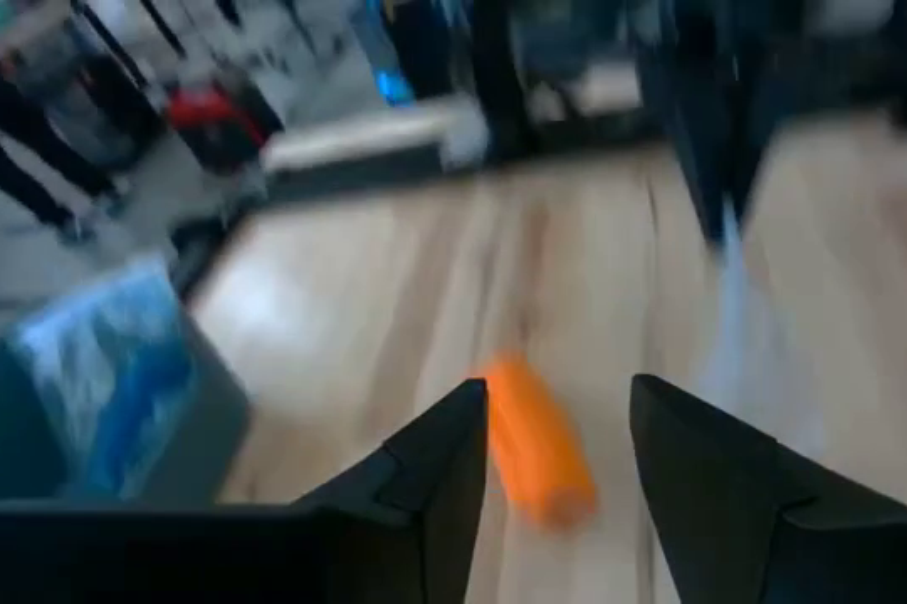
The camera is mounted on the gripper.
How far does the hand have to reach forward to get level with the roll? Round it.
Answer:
18 cm
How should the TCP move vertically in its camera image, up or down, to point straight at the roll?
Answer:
down
